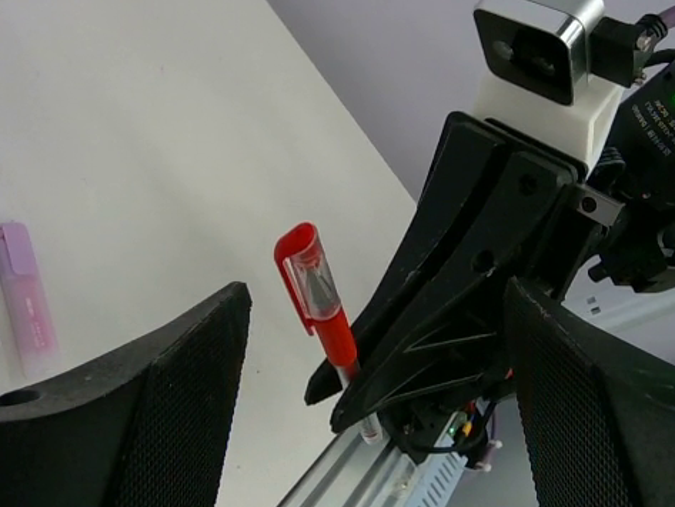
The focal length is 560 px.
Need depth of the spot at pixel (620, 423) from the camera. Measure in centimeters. Around 7.5 cm.
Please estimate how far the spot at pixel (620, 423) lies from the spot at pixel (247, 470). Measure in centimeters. Around 42.2 cm.
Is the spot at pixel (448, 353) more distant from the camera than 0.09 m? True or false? True.
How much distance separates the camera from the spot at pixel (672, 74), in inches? Around 9.2 in.
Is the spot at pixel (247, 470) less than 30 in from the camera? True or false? True.
